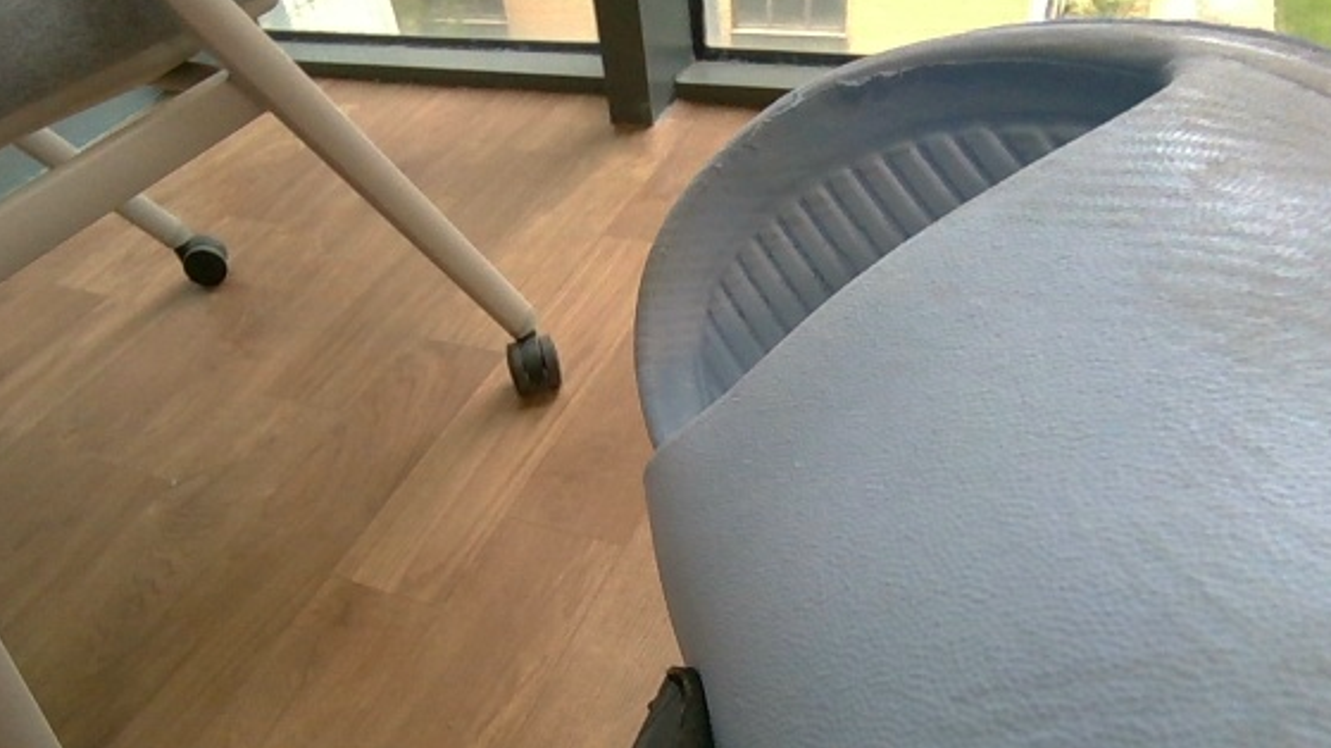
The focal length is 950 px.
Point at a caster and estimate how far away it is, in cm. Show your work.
Pixel: (536, 363)
Edge pixels: (526, 336), (542, 396)
Size in the image = √((542 - 526)² + (396 - 336)²) = 62 px
True size ≈ 5.8 cm
Depth = focal length · true size / size in the image = 950 · 5.8 / 62 = 88.9 cm
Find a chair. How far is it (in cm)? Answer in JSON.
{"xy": [20, 34], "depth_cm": 56.0}
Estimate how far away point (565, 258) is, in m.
1.068
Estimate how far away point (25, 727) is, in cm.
63.0
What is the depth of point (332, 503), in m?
0.854
